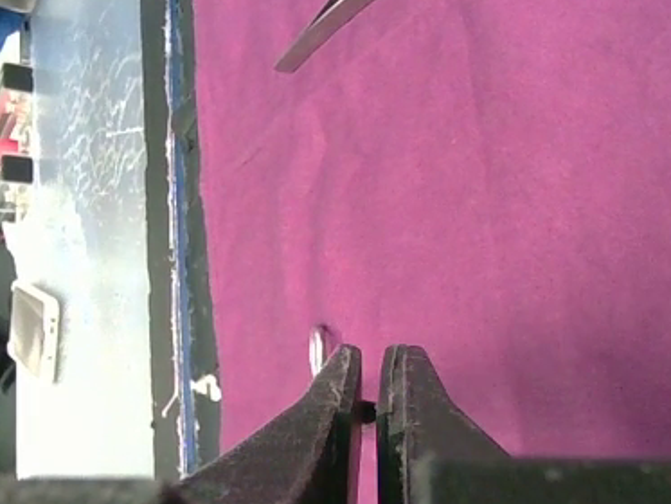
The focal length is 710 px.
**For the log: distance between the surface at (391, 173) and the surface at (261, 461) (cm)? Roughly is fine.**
17

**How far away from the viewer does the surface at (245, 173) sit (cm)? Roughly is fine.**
33

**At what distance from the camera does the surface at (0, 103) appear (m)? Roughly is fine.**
0.86

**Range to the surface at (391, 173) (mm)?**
239

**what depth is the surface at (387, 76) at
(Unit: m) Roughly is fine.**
0.24

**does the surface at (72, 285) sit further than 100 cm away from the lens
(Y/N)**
N

